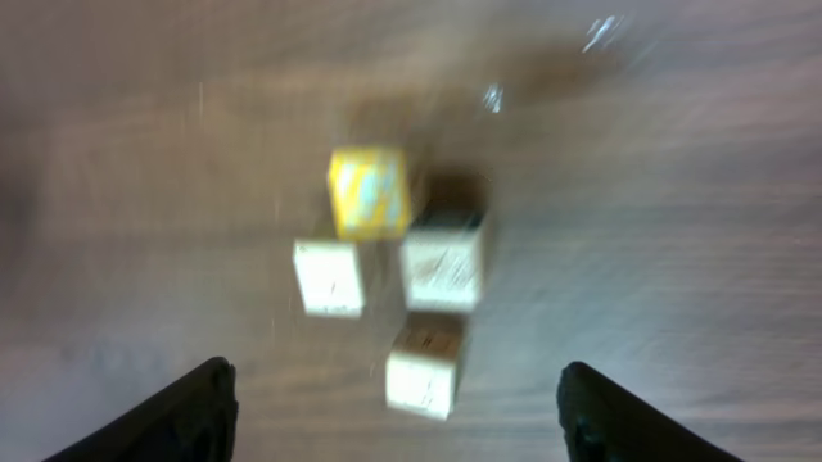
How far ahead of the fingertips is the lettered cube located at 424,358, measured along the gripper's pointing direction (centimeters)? The forward distance from the fingertips along the tool axis to the lettered cube located at 424,358 is 7.9 centimetres.
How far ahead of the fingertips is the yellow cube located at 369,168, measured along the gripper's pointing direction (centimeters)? The forward distance from the fingertips along the tool axis to the yellow cube located at 369,168 is 8.2 centimetres.
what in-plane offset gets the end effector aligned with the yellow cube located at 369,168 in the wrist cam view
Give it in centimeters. Before approaching the yellow cube located at 369,168, the arm must first move 1.5 centimetres left and 2.6 centimetres up.
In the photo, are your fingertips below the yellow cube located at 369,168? Yes.
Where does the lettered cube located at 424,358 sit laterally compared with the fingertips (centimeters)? To line the gripper up with the lettered cube located at 424,358, it needs to move 0.7 centimetres right.
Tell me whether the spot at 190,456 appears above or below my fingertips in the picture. The spot at 190,456 appears below the fingertips in the picture.
